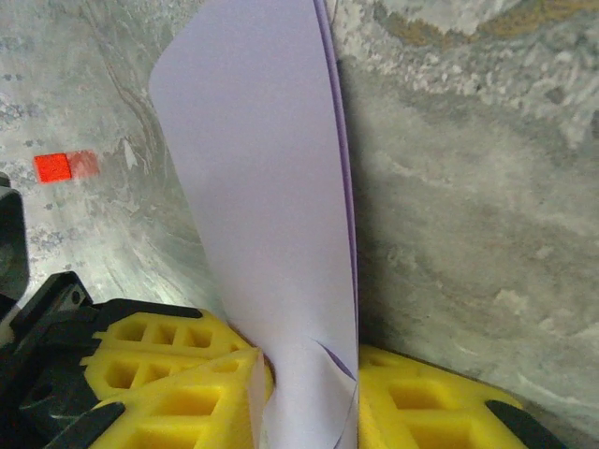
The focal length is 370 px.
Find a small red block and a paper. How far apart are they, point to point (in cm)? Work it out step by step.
Small red block: pixel (52, 168), depth ≈ 40.3 cm
Paper: pixel (244, 86), depth ≈ 10.2 cm
Difference across the image ≈ 26.1 cm
Depth difference = 40.3 - 10.2 = 30.1 cm
Distance = √(difference across the image² + depth difference²) = √(26.1² + 30.1²) = 39.8 cm
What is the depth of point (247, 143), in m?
0.11
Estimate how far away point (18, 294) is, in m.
0.13
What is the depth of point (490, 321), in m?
0.07
